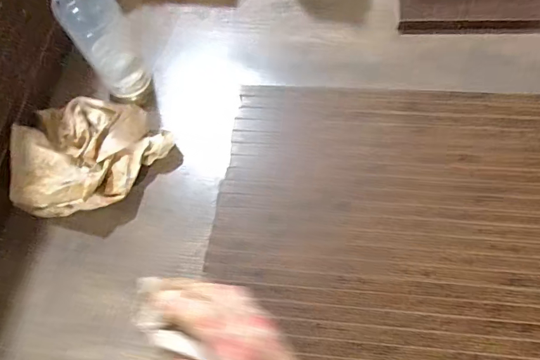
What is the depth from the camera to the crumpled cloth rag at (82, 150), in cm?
47.4
